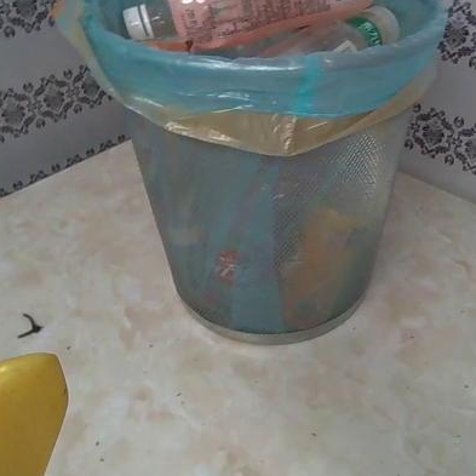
Horizontally, the bin at (269, 183) falls on this side of the gripper in the photo: left
The way the bin at (269, 183) must go, vertically in the frame, to land at the white cap at (135, 16) is up.
In image terms, the vertical direction the green label at (366, 28) must move to reach the bin at (269, 183) is down.
The white cap at (135, 16), compared to the bin at (269, 183), appears on the left side in the image.
Increasing the gripper's distance from the green label at (366, 28) requires a lateral move to the left.
